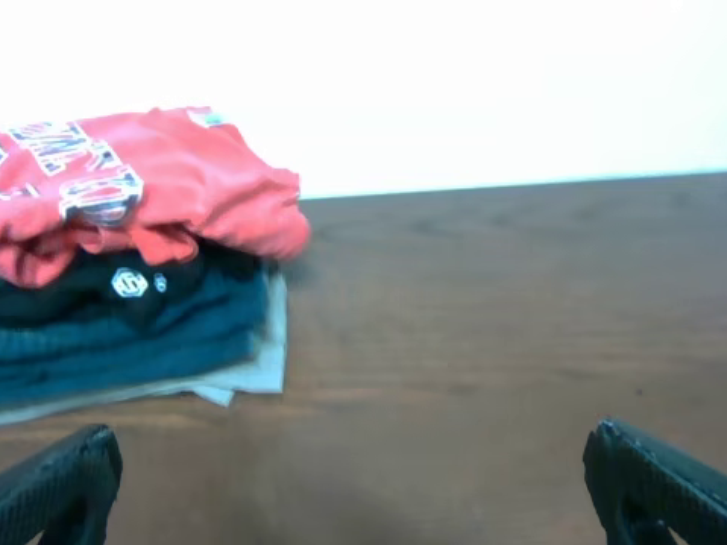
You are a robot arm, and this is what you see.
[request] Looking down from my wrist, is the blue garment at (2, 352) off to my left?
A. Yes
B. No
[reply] A
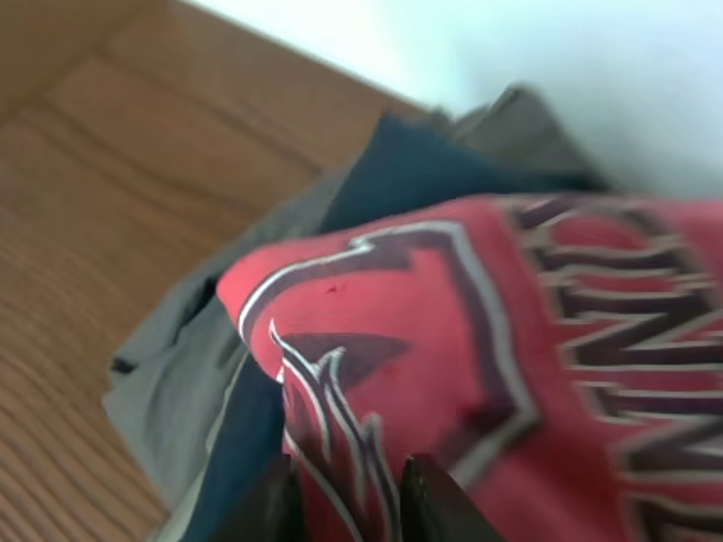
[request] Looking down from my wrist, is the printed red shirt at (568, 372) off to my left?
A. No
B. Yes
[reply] A
